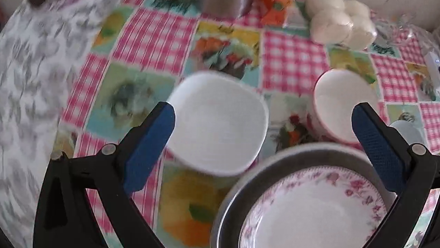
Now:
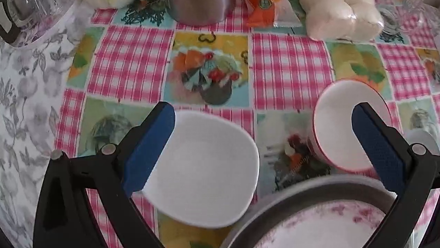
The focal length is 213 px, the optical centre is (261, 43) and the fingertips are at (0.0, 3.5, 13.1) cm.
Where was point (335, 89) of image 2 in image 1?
[332, 76]
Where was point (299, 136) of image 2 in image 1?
[299, 116]
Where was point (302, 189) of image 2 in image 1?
[302, 151]
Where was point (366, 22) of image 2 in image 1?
[361, 31]
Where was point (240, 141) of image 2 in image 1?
[253, 105]
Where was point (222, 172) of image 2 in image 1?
[233, 131]
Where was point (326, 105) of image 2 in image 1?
[324, 90]
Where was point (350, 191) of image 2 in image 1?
[342, 160]
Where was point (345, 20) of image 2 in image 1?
[344, 26]
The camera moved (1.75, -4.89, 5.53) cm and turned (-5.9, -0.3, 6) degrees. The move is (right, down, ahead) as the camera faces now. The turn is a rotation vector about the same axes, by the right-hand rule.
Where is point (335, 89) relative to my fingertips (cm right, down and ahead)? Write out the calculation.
Match in image 1: (332, 76)
Lens distortion: small
Without the rotation = (332, 76) rotated by (5.9, 0.3, -6) degrees = (335, 46)
Disparity in y = 46 - 89 = -43 px
Pixels from centre = 46 - 43 = 3 px
Depth = (focal length * move down - pixels from centre * move ahead) / disparity = (213 * (-4.89) - 3 * 5.53) / (-43) = (-1041.57 - 16.59) / (-43) = -1058.16 / (-43) = 24.6 cm
Right of the camera: about 9.1 cm
Down from the camera: about 5.6 cm
From the fingertips = (right, down, depth) - fingertips = (9.1, 5.6, 24.6) - (0.0, 3.5, 13.1) = (9.1, 2.1, 11.5) cm
Would the fingertips close on that exact spot? no
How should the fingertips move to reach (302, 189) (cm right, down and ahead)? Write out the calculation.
Match in image 1: (302, 151)
Lens distortion: too large to triangulate
Estimated depth: about 17.0 cm
Right of the camera: about 4.0 cm
Down from the camera: about 14.2 cm
From the fingertips = (right, down, depth) - fingertips = (4.0, 14.2, 17.0) - (0.0, 3.5, 13.1) = (4.0, 10.7, 3.9) cm
Would the fingertips close on that exact spot? no
